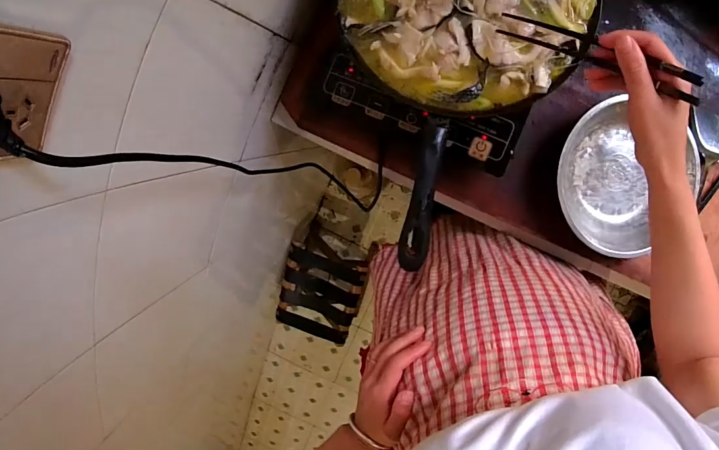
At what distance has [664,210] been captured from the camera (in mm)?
265

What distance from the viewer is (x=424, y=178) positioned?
42.3cm

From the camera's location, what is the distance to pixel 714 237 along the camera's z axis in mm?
502

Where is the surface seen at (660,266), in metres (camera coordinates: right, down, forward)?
(0.262, 0.043, 0.286)

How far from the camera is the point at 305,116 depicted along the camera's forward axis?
609 millimetres

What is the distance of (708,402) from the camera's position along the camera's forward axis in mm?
213

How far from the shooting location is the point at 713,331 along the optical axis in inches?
10.27

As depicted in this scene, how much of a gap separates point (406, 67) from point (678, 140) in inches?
11.55

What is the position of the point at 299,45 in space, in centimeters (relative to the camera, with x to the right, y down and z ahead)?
(-10.4, -27.0, 58.2)

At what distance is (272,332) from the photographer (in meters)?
1.527

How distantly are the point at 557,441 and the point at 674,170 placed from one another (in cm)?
22.7

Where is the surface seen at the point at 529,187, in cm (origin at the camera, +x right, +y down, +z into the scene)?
(24.8, -5.4, 55.5)

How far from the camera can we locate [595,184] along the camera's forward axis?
1.741 feet

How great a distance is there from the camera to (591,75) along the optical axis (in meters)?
0.292
